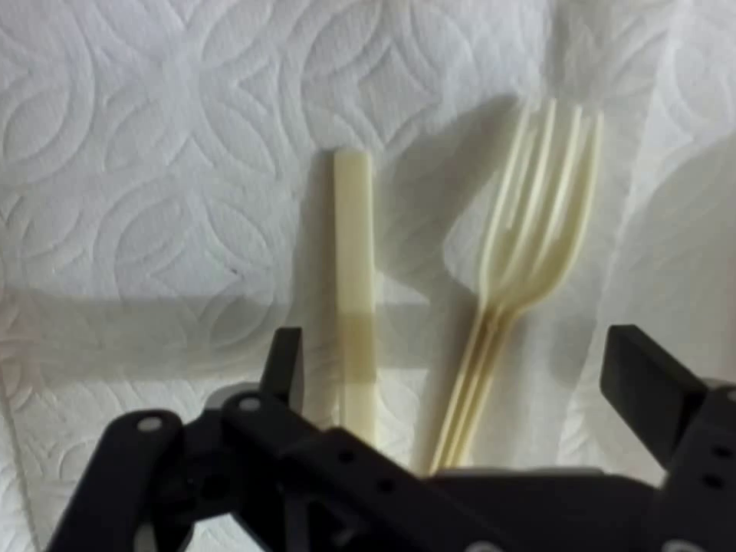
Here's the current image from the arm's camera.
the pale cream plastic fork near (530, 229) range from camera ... 15.8 centimetres.
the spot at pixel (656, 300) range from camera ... 16.9 centimetres.
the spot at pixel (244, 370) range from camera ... 17.6 centimetres.
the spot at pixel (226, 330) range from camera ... 17.1 centimetres.
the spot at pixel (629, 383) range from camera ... 14.8 centimetres.
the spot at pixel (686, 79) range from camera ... 14.8 centimetres.
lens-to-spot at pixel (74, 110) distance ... 14.8 centimetres.
